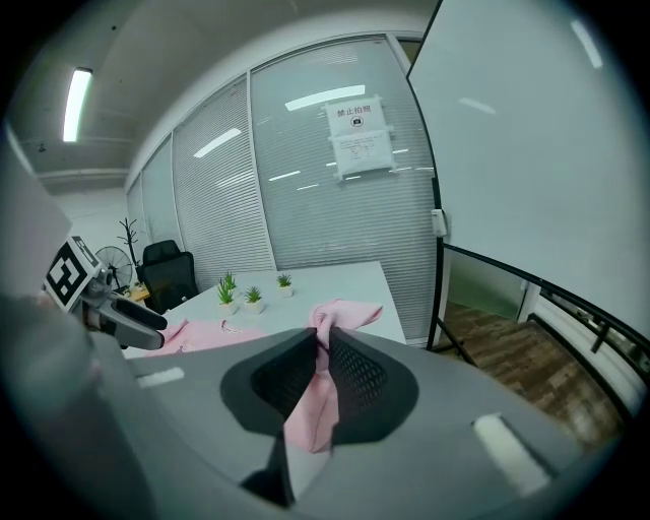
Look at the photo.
- the spot at pixel (208, 199) vs the spot at pixel (384, 133) closest: The spot at pixel (384, 133)
- the spot at pixel (311, 179) or the spot at pixel (193, 235) farther away: The spot at pixel (193, 235)
- the spot at pixel (189, 282) distance to camera: 1115 mm
- measured depth of the spot at pixel (438, 238): 648 mm
- Euclidean the spot at pixel (189, 282)–the spot at pixel (208, 199): 764 mm
- dist the spot at pixel (384, 133) to the spot at pixel (193, 235): 1726 mm
